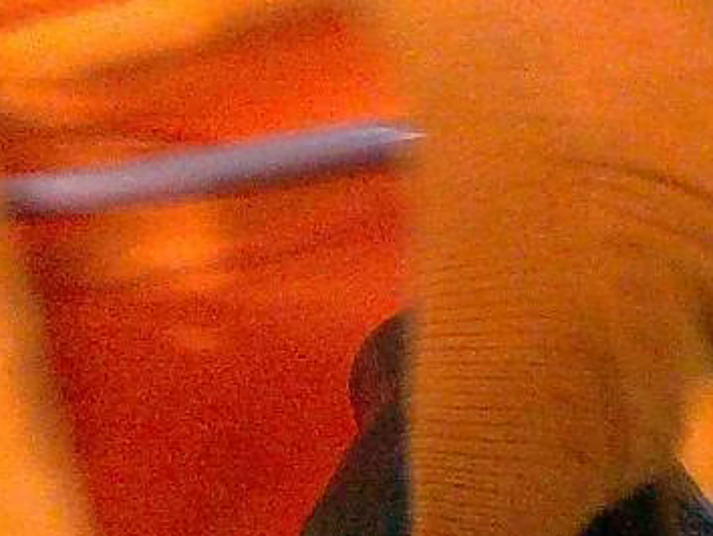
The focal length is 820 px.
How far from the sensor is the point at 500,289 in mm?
61

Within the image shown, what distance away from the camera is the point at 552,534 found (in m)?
0.06

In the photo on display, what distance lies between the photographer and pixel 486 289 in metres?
0.06

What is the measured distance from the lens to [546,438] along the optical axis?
0.193ft

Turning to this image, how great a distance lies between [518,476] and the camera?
5.8 cm

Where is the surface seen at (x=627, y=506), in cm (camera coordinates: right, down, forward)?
(2.0, 1.7, 5.7)

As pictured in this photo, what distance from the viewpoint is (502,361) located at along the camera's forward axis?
0.195 ft

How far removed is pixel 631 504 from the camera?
5.7 cm

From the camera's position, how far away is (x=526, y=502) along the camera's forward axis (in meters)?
0.06

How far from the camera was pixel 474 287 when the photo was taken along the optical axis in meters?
0.06
